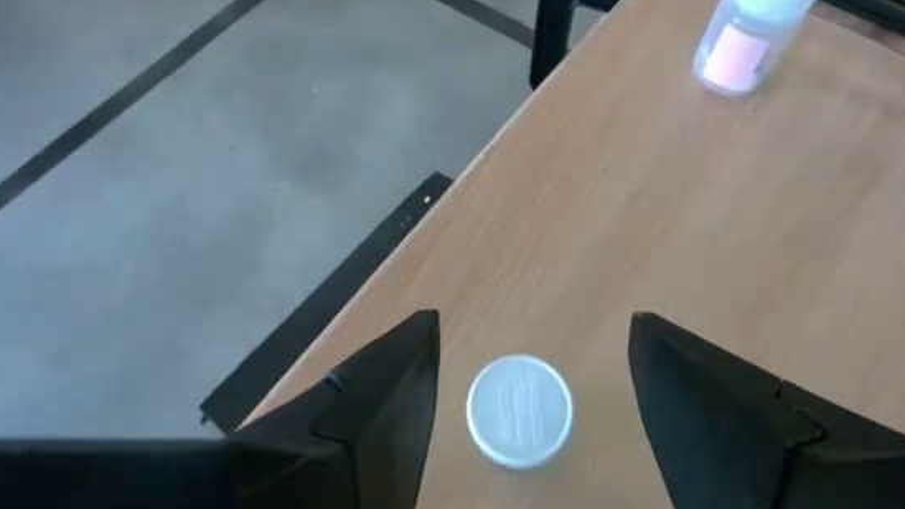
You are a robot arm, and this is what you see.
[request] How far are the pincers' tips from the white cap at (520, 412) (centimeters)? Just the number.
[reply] 3.3
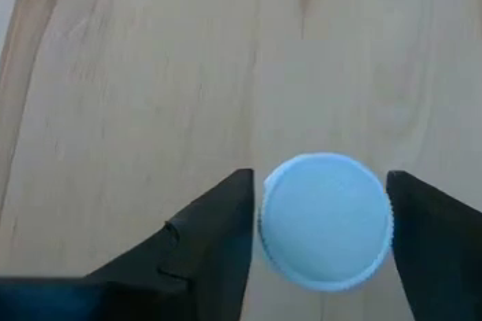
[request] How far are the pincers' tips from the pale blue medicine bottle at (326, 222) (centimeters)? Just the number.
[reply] 2.4
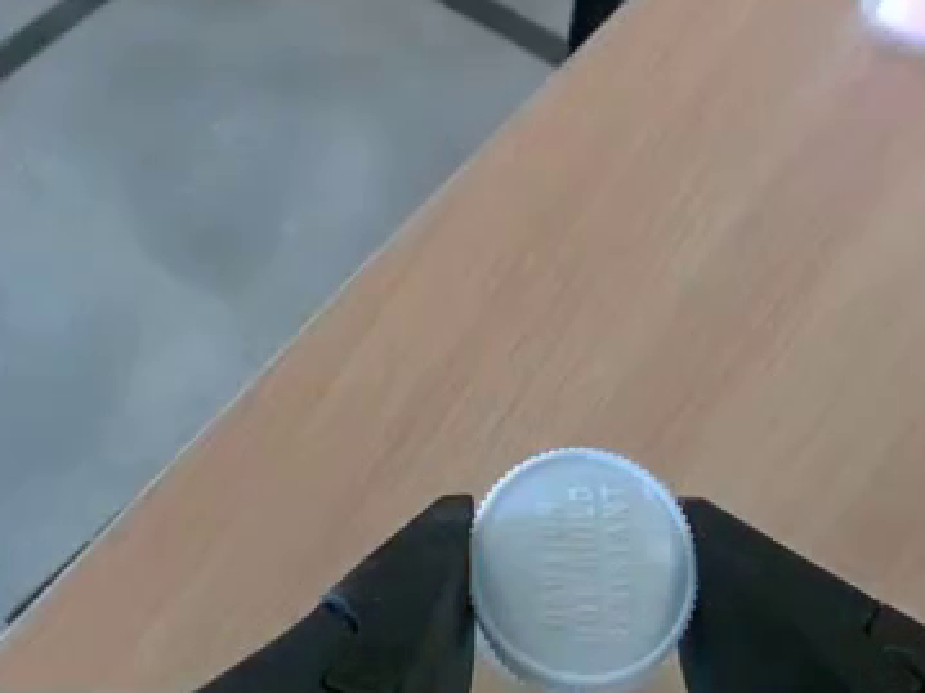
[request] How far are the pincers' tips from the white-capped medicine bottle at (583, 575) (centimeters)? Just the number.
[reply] 1.7
